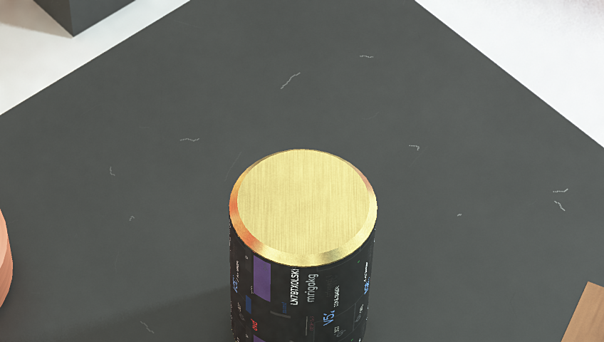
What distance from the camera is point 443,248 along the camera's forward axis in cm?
96.2

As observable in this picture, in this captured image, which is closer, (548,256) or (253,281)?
(253,281)

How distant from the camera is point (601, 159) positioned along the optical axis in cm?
100.6

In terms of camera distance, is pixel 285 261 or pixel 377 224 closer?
pixel 285 261

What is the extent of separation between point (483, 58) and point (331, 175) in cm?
23.6

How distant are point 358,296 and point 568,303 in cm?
14.0

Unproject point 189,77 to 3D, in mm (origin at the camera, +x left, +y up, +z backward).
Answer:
(69, 58, -1039)

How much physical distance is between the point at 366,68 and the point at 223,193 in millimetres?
131

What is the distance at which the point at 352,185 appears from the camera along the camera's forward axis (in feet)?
2.79

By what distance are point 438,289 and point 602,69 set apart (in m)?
1.31

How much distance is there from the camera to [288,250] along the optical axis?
82.3cm

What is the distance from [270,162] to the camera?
857 millimetres

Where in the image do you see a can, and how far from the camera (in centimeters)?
[300, 249], 82.3 centimeters

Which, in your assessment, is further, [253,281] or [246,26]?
[246,26]

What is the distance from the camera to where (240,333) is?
0.90 m

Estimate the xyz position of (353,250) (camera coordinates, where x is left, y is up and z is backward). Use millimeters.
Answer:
(-25, -39, -828)

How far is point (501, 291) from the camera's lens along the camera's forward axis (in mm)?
944

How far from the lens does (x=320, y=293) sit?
0.84 m
